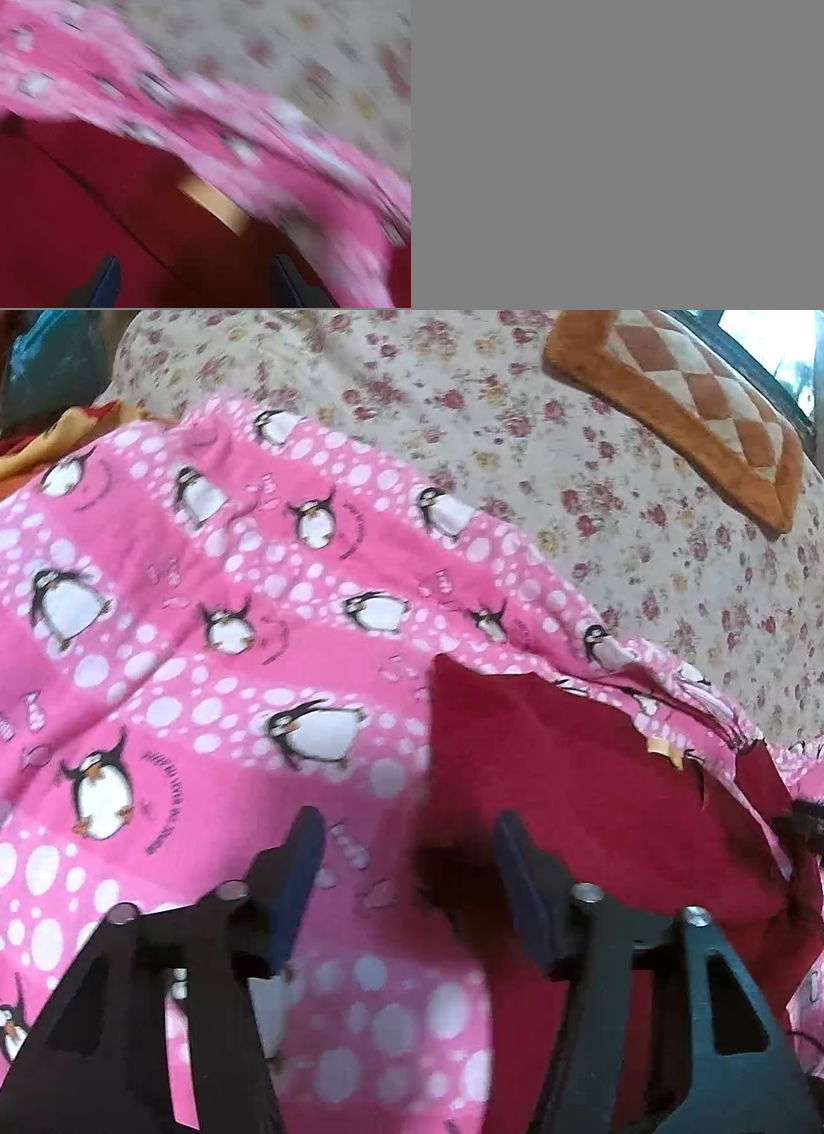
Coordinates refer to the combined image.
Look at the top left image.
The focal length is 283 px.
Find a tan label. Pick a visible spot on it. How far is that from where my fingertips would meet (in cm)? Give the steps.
Where the fingertips would meet: pixel (193, 265), depth ~ 12.9 cm
Tan label: pixel (215, 205), depth ~ 23.7 cm
Forward = object depth - fingertip depth = 23.7 - 12.9 = 10.8 cm
Right of the fingertips ~ 2.0 cm
Down from the fingertips ~ -2.2 cm
Distance = sqrt(forward**2 + right**2 + down**2) = sqrt(10.8**2 + 2.0**2 + (-2.2)**2) = 11.2 cm
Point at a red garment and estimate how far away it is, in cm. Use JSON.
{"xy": [79, 221], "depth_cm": 20.4}
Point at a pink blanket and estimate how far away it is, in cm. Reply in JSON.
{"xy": [42, 60], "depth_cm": 34.0}
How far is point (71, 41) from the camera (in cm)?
31.6
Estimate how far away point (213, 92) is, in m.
0.23
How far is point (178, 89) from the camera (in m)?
0.24
